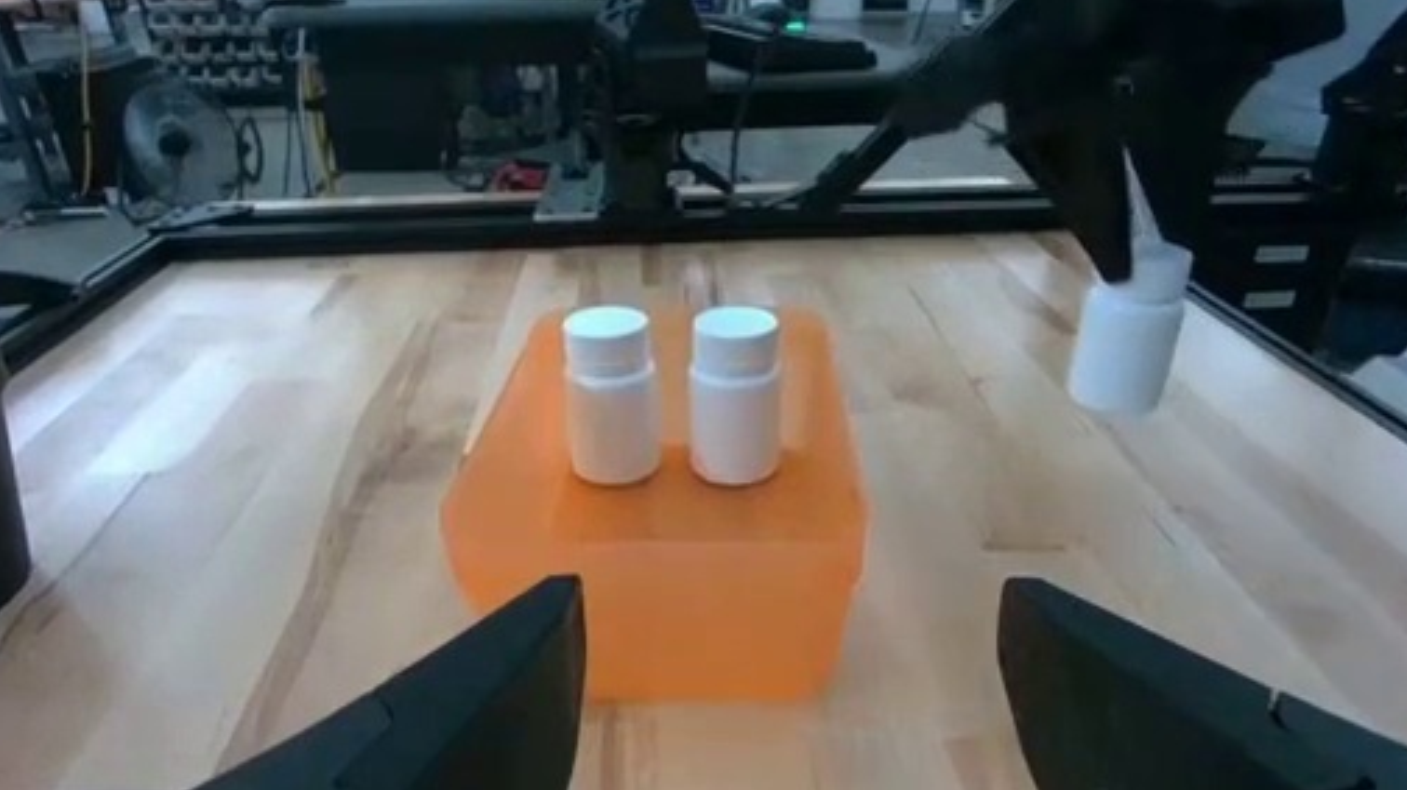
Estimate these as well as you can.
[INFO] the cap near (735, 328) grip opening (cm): 3.5
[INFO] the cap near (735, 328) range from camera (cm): 37.5
